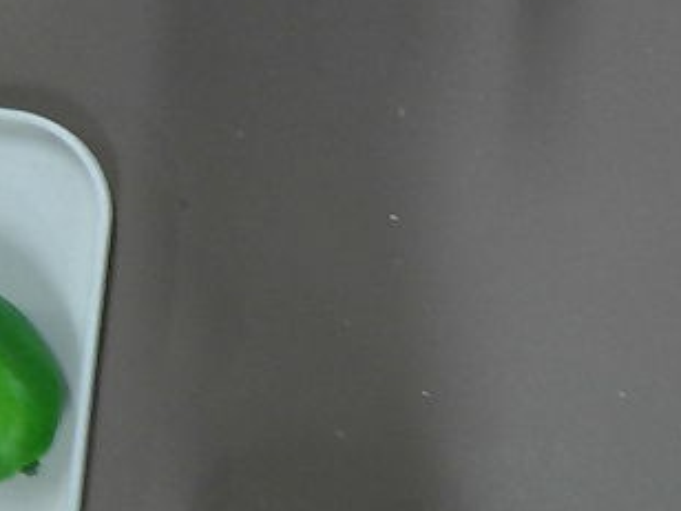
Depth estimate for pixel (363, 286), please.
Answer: 36.1 cm
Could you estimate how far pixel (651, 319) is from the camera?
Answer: 34.4 cm
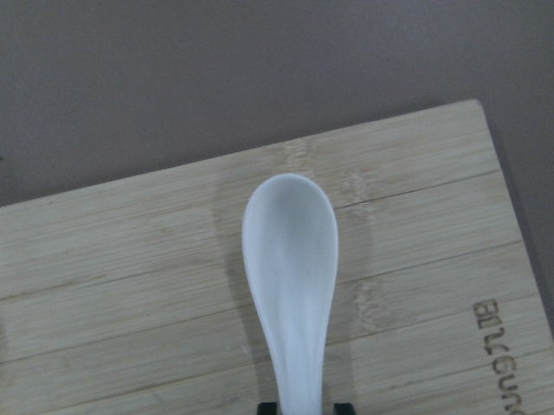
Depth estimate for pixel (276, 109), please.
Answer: 18.7 cm
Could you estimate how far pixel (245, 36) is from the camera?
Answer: 19.1 cm
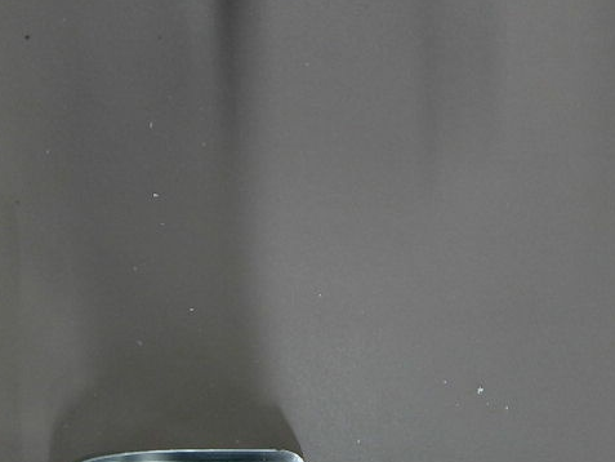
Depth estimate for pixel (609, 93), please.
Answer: 29.9 cm
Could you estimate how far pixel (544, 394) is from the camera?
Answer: 31.8 cm
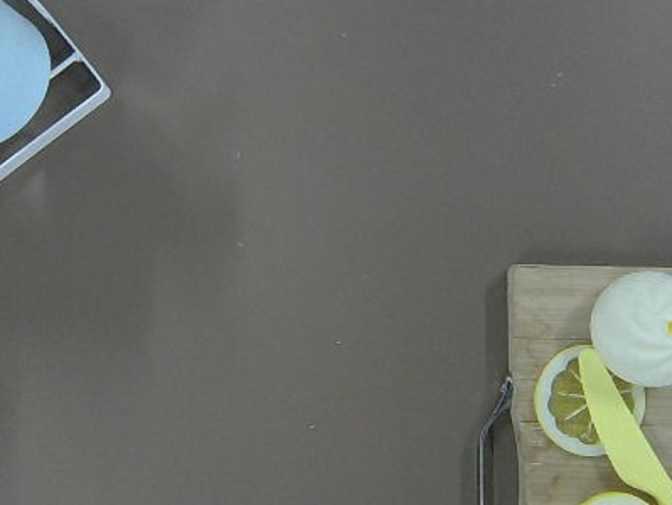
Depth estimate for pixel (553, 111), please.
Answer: 44.8 cm
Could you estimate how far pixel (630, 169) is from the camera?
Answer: 44.6 cm
